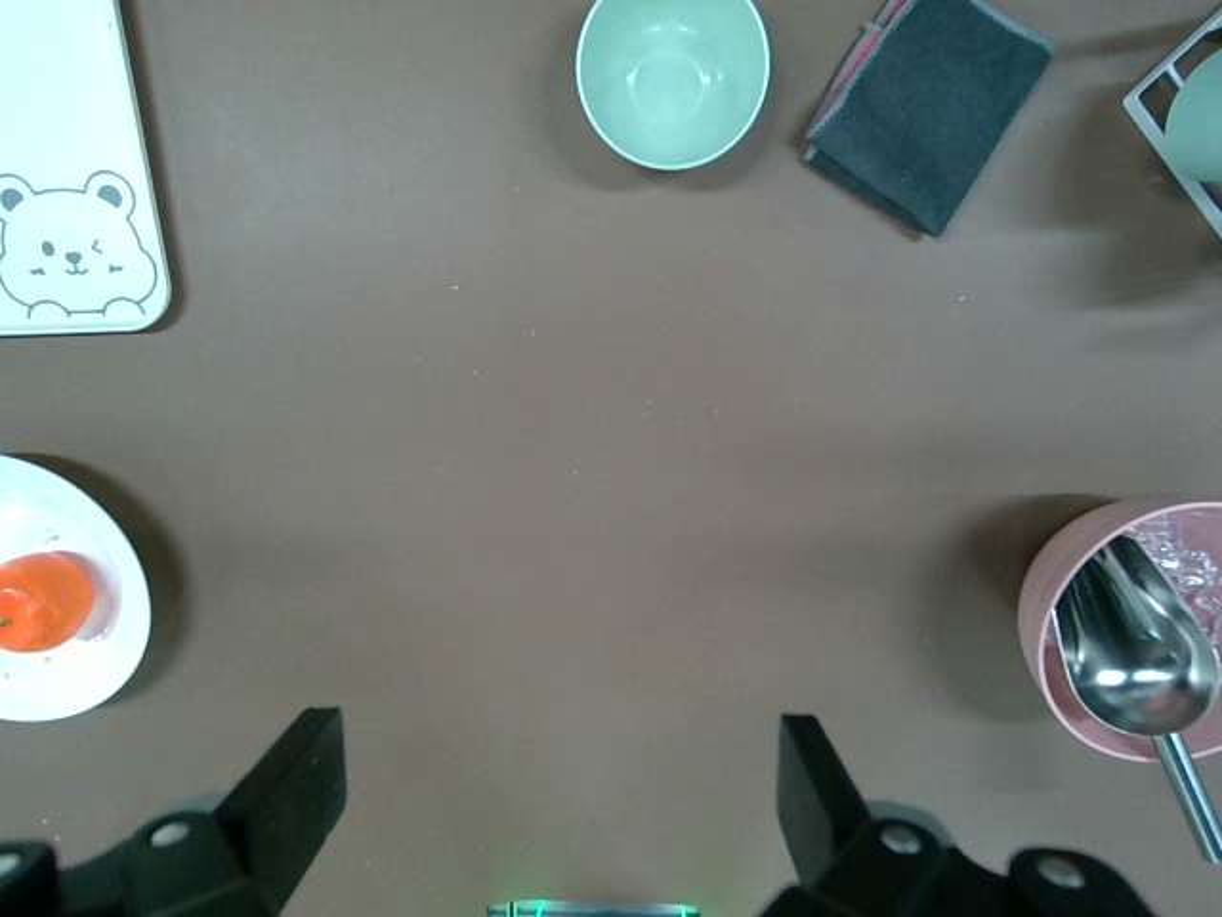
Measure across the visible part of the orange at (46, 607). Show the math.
Actual size ≈ 7.2 cm
Edges: (46, 553), (46, 648)
Size in the image = 648 − 553 = 95 px
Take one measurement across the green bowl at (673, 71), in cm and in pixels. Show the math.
Actual size ≈ 12.1 cm
Edges: (577, 85), (766, 85)
Size in the image = 766 − 577 = 189 px
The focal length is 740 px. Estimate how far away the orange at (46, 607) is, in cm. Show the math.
Distance = focal length × actual size / size in the image = 740 × 7.2 / 95 = 56.1 cm
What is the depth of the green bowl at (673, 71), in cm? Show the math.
Distance = focal length × actual size / size in the image = 740 × 12.1 / 189 = 47.4 cm
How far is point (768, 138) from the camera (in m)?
0.516
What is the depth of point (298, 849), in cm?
12.9
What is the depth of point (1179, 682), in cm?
52.7
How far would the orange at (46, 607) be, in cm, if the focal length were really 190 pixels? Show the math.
Distance = focal length × actual size / size in the image = 190 × 7.2 / 95 = 14.4 cm
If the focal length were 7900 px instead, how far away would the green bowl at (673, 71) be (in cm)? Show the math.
Distance = focal length × actual size / size in the image = 7900 × 12.1 / 189 = 505.8 cm
